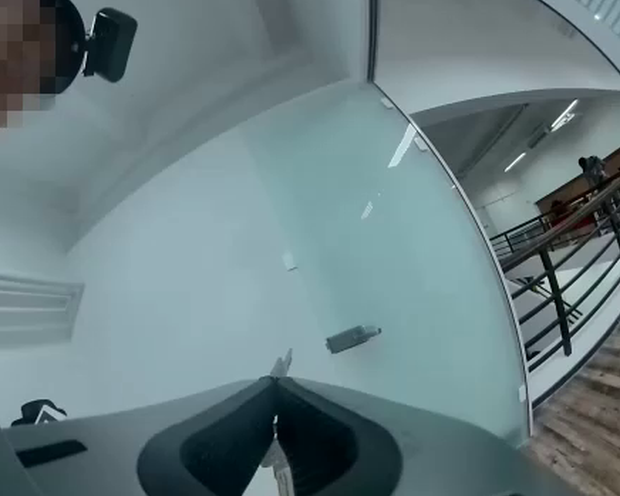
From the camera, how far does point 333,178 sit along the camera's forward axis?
3.666 feet

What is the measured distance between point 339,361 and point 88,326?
1.97 m

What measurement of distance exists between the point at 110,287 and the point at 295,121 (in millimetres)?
1802

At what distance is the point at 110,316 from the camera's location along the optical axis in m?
1.13

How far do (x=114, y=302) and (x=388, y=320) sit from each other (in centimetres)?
180.2

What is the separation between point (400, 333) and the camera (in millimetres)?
880

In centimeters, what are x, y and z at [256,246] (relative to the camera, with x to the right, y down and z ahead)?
(-27.9, -1.0, 110.3)

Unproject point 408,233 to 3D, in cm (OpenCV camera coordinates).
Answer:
(46.4, -7.0, 99.4)

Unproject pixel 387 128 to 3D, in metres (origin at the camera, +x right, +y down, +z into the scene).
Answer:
(0.459, -0.685, 1.168)

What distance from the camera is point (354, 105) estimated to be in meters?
1.24

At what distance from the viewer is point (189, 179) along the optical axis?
131.4 centimetres

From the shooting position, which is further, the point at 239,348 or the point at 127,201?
the point at 127,201

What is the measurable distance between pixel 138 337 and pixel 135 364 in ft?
0.63

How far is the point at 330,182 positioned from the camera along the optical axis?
3.651ft

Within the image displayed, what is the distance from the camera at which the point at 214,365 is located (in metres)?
0.95

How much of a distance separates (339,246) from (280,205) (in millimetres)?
375

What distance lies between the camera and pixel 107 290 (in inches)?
46.93

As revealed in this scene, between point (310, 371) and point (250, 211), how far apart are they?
2.917ft

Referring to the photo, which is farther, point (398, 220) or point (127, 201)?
point (127, 201)

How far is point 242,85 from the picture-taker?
1.52 meters
